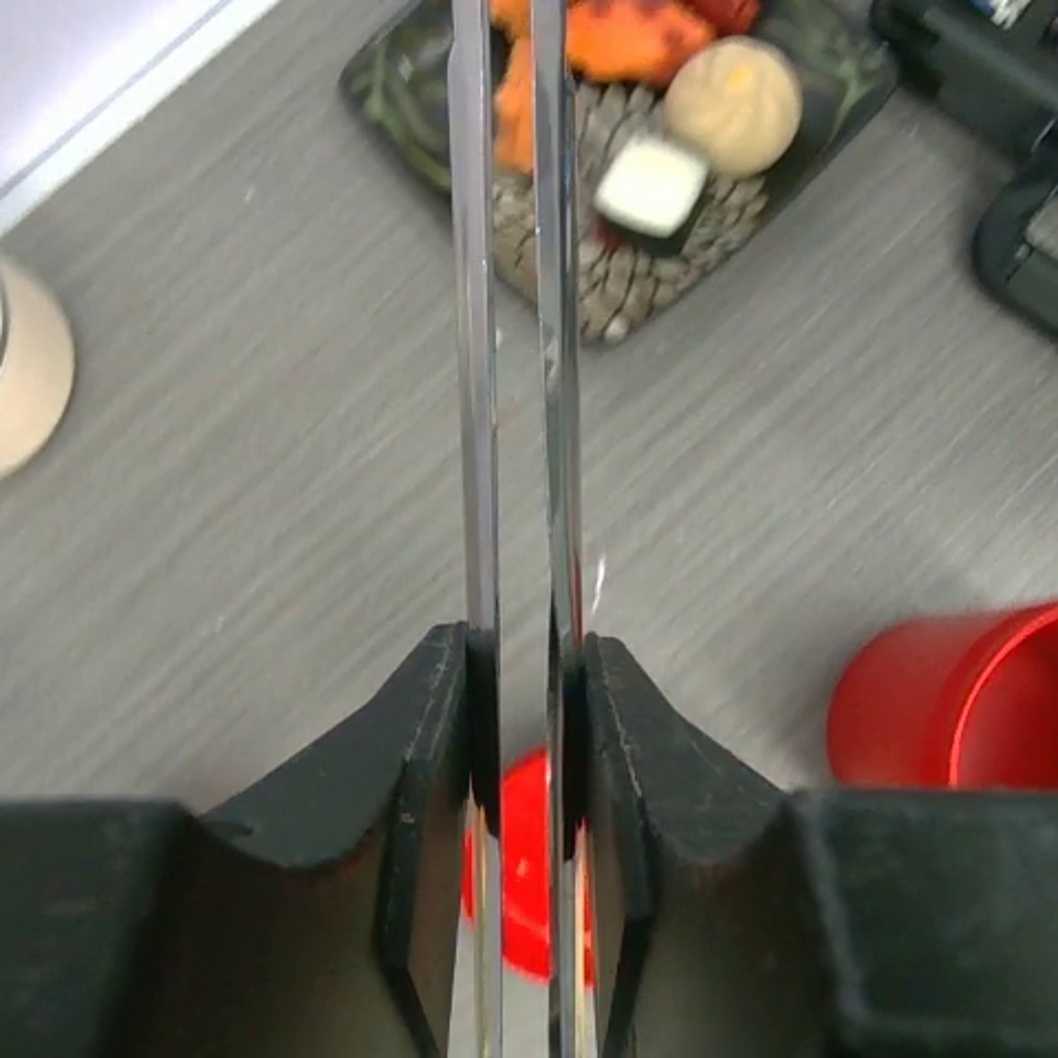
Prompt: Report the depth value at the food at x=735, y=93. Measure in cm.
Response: 40.8

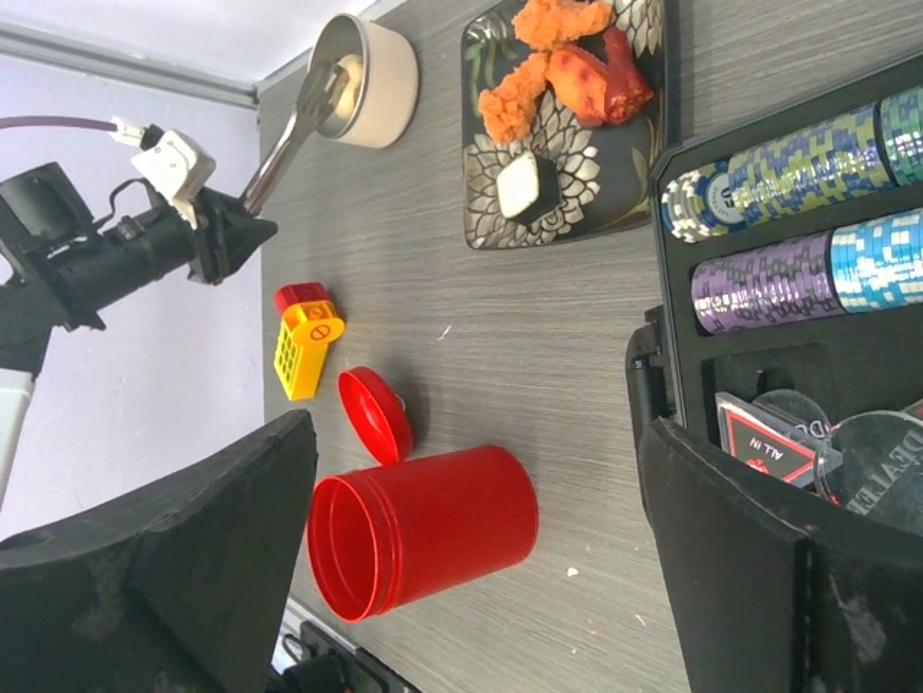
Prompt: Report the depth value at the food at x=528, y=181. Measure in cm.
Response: 45.6

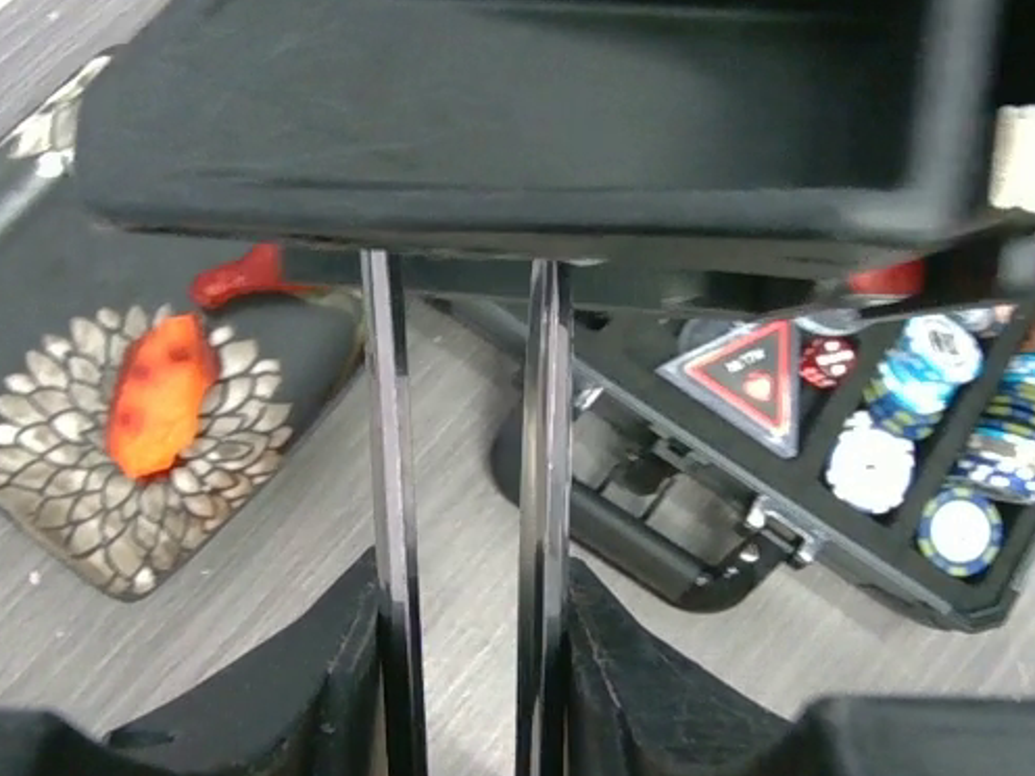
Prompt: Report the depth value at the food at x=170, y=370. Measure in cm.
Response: 40.0

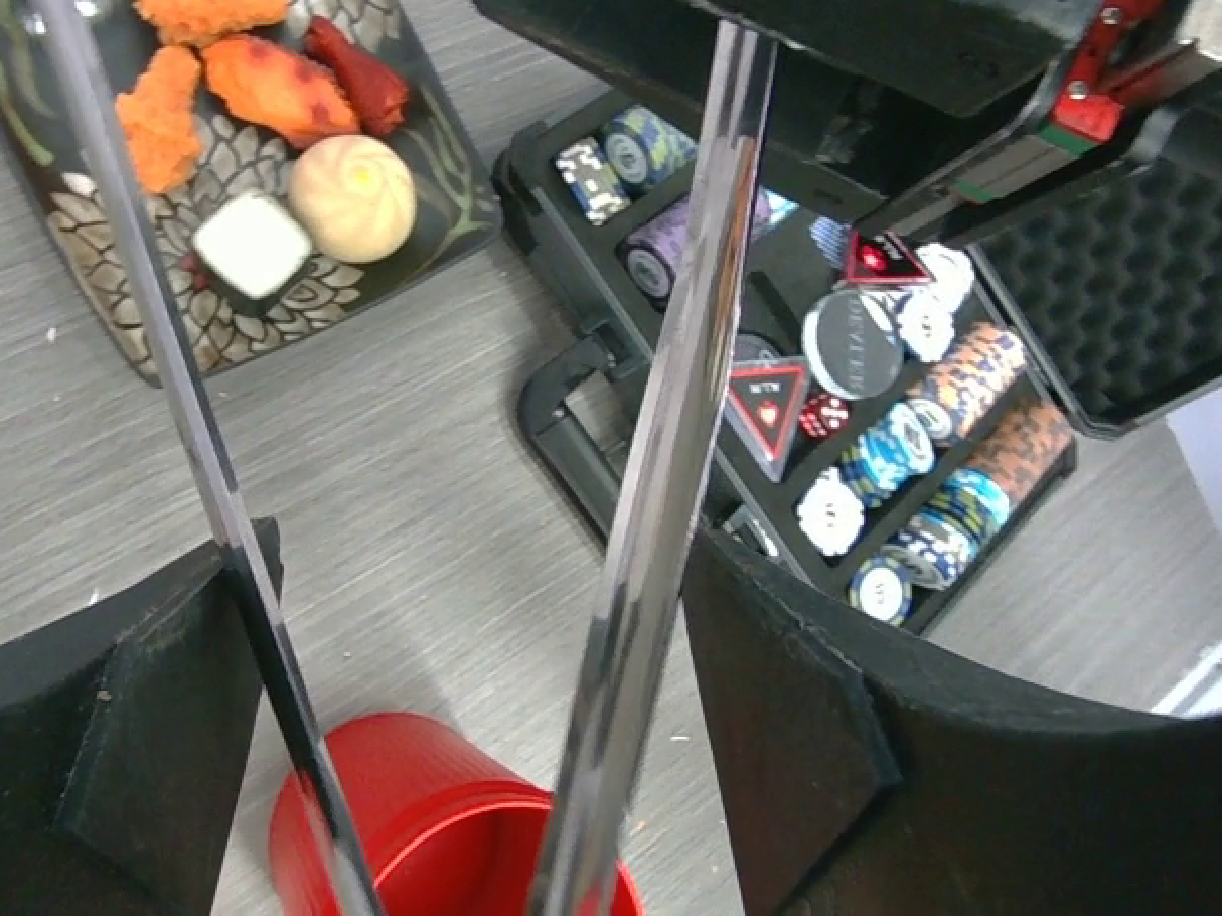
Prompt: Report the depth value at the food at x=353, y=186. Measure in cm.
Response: 38.7

